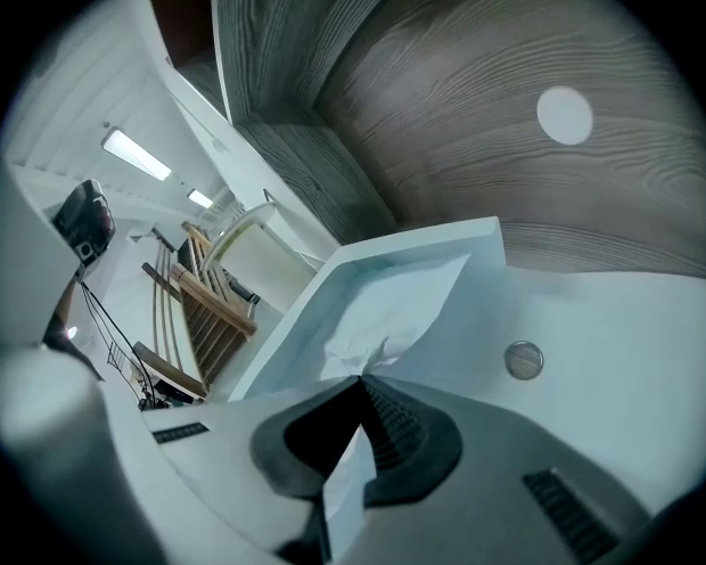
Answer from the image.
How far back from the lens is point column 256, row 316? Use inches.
96.4 in from the camera.
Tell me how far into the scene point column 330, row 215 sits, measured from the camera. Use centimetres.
About 28.8 cm.
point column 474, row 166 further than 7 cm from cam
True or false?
True.
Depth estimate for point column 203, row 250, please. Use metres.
Around 2.593 m.
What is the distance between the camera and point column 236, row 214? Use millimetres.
It's about 4259 mm away.
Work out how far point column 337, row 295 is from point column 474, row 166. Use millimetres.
That's roughly 230 mm.
